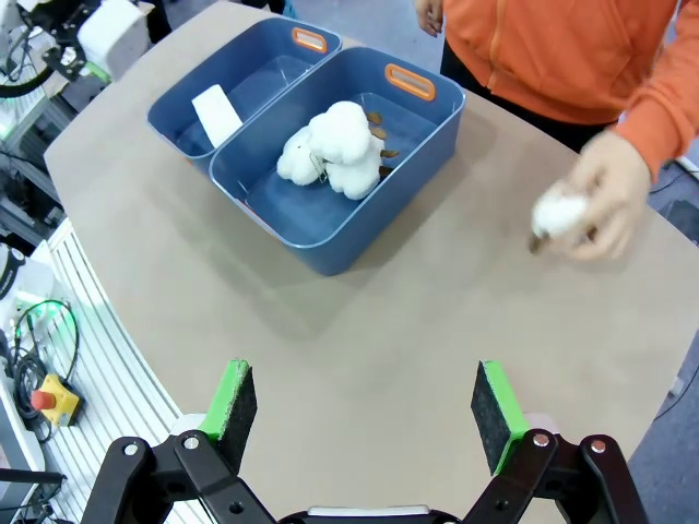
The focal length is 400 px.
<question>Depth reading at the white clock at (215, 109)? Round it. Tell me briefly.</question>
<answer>Estimated at 50cm.</answer>
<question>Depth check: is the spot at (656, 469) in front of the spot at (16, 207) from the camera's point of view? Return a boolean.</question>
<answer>True</answer>
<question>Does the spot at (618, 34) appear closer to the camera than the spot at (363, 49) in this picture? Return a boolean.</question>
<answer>True</answer>
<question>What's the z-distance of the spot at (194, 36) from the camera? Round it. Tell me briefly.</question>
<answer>Somewhere near 76cm.</answer>
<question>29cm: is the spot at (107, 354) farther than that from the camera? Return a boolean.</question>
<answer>True</answer>
